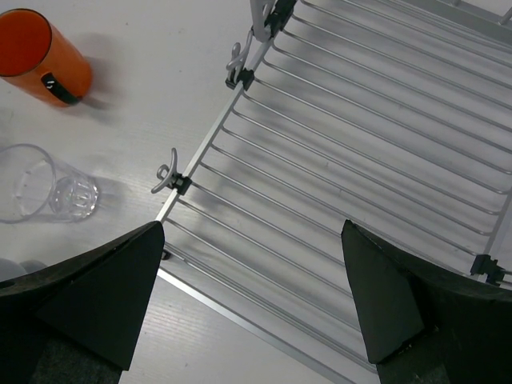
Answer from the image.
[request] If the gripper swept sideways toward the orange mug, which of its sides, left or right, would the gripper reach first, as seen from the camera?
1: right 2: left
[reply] 1
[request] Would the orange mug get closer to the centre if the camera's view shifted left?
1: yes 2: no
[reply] 1
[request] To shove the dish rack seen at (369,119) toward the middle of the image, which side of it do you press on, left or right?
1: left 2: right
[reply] 2
